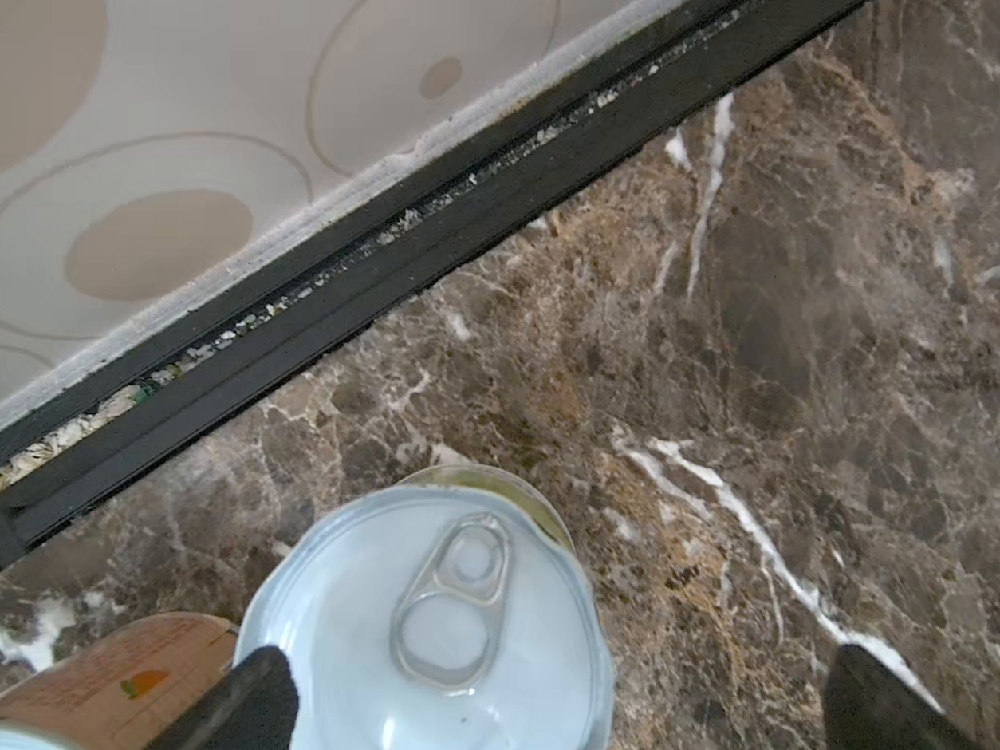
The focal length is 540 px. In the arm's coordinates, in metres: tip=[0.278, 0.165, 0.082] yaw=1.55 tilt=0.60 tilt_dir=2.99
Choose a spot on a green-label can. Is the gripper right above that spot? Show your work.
Green-label can: pixel (435, 669)
Where the gripper would land: (544, 655)
Offset right in the picture ~ -0.021 m
Offset up in the picture ~ -0.001 m
Picture right, in the arm's axes = (cos(yaw), sin(yaw)) = (cos(1.55), sin(1.55)) = (0.021, 1.000)
Picture up, in the arm's axes = (-sin(yaw), cos(yaw)) = (-1.000, 0.021)
Move = offset right * picture right + offset up * picture up = -0.021 * (0.021, 1.000) + (-0.001) * (-1.000, 0.021) = (0.001, -0.021) m
Target = tip + move = (0.278, 0.165) + (0.001, -0.021) = (0.279, 0.144) m
Distance to move = sqrt(0.001**2 + (-0.021)**2) = 0.021 m
Lined up (within 0.02 m)? 0.021 >= 0.02, so no
